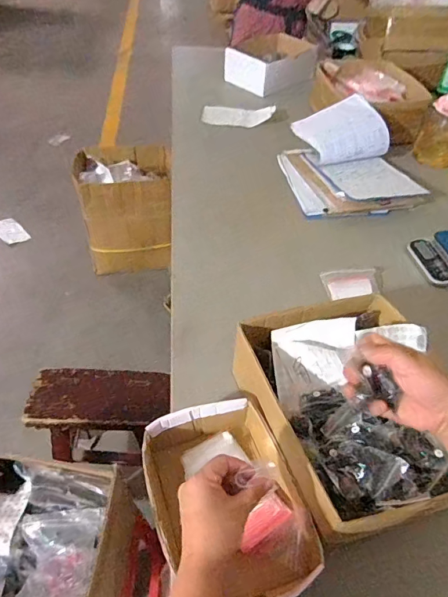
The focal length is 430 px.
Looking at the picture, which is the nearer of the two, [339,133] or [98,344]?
[339,133]

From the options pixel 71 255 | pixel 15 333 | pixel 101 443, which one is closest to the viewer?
pixel 101 443

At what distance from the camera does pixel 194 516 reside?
15.27 inches

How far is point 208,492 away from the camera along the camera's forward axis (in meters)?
0.398

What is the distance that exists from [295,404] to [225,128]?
1193 millimetres

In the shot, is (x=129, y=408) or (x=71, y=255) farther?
(x=71, y=255)

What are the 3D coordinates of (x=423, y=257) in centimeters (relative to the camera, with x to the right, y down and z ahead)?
(44.4, -8.7, 97.5)

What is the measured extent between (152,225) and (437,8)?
51.90 inches

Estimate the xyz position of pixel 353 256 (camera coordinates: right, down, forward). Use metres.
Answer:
(0.302, -0.092, 1.023)

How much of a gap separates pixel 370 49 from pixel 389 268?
3.620 feet

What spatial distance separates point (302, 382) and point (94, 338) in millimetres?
1593

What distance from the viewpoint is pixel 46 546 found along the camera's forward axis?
63.1 centimetres

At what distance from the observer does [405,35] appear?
1.626 meters

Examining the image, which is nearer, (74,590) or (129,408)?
(74,590)

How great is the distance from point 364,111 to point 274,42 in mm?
835

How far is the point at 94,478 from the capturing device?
738 mm

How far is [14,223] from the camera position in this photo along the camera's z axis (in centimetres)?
262.2

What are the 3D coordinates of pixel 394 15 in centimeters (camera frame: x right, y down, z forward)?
(59.3, -96.8, 161.6)

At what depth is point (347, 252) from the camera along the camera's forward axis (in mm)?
1030

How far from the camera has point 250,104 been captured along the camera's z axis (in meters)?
1.644

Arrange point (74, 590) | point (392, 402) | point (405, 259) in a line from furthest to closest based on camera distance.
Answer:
point (405, 259)
point (74, 590)
point (392, 402)

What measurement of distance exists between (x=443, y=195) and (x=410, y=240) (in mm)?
252

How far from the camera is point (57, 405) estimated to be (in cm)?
101.6
